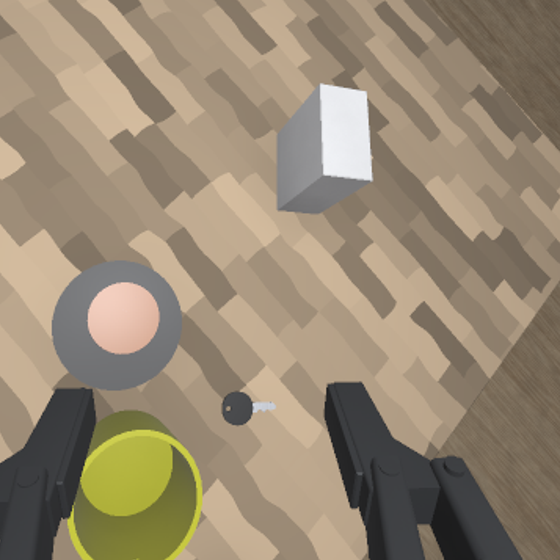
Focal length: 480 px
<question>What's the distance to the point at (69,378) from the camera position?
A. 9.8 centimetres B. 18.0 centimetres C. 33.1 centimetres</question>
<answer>C. 33.1 centimetres</answer>
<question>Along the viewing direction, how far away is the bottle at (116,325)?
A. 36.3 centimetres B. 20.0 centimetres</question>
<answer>B. 20.0 centimetres</answer>
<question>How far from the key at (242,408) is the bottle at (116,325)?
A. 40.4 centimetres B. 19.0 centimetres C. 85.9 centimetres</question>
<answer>B. 19.0 centimetres</answer>
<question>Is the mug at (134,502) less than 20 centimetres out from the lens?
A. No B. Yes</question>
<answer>A. No</answer>
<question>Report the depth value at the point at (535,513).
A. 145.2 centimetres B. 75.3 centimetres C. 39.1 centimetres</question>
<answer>A. 145.2 centimetres</answer>
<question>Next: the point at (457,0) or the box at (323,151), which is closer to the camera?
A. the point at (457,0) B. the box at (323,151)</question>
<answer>B. the box at (323,151)</answer>
